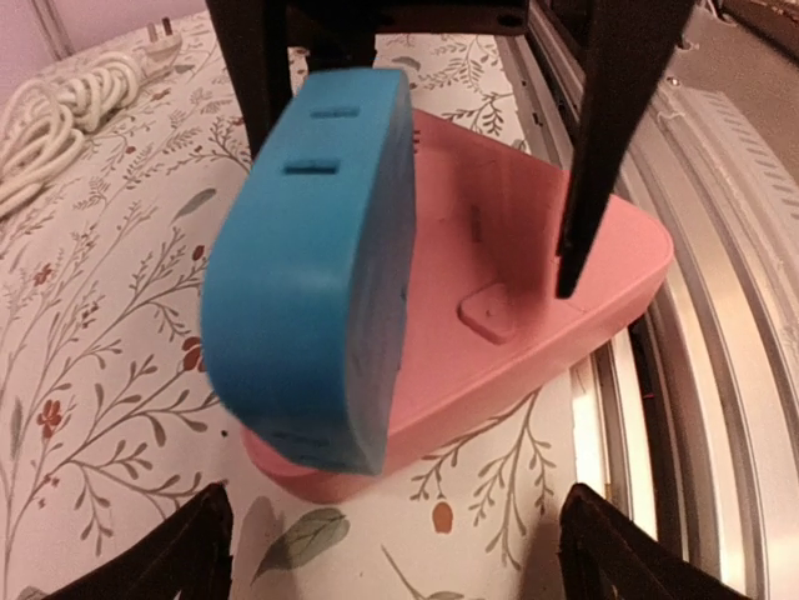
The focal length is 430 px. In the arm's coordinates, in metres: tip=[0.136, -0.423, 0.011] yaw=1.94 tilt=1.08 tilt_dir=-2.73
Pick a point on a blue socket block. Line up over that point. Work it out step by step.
Blue socket block: pixel (306, 288)
Going straight down, the gripper lands at: (396, 514)
Error right in the image ≈ -0.004 m
Error up in the image ≈ 0.010 m
Image right, in the arm's axes = (cos(yaw), sin(yaw)) = (cos(1.94), sin(1.94)) = (-0.361, 0.933)
Image up, in the arm's axes = (-sin(yaw), cos(yaw)) = (-0.933, -0.361)
Move = error right × image right + error up × image up = -0.004 × (-0.361, 0.933) + 0.010 × (-0.933, -0.361) = (-0.008, -0.007) m
Target = tip + move = (0.136, -0.423) + (-0.008, -0.007) = (0.128, -0.430) m
Length of the move = √((-0.008)² + (-0.007)²) = 0.011 m
Lined up to begin with (within 0.02 m)? 0.011 < 0.02, so yes
